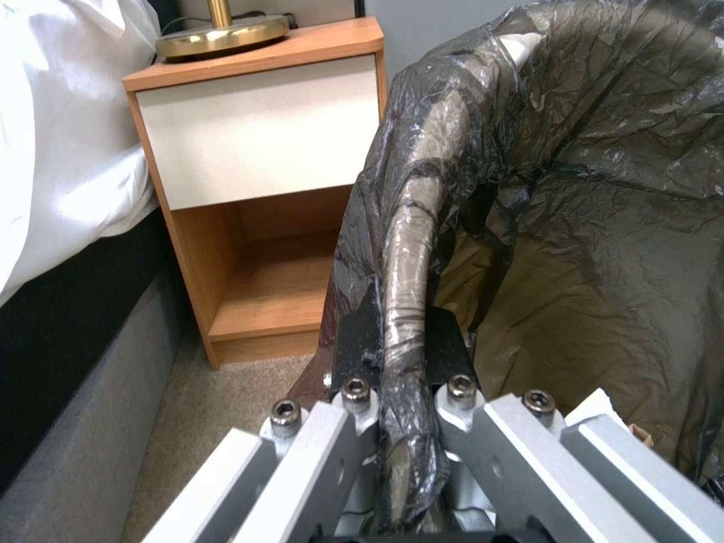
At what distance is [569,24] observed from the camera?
0.158m

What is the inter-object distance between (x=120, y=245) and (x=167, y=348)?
0.764ft

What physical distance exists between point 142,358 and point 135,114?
1.012 ft

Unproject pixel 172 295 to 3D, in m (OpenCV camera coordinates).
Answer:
(-0.393, 0.030, 0.767)

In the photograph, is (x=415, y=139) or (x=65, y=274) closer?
(x=415, y=139)

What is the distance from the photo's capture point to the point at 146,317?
26.01 inches

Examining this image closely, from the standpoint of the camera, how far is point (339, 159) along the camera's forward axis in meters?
0.593

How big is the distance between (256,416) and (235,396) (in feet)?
0.218

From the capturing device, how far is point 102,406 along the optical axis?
51.3 centimetres

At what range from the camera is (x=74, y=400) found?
47.6 centimetres

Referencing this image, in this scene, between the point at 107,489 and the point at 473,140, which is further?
the point at 107,489

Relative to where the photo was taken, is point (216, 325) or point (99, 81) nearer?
point (99, 81)

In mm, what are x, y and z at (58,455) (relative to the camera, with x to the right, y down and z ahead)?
(-357, 160, 432)

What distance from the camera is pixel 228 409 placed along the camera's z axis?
0.689 metres

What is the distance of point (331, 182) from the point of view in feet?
1.991

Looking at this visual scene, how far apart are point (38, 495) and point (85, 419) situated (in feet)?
0.282

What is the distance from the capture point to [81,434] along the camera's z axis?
1.530 feet
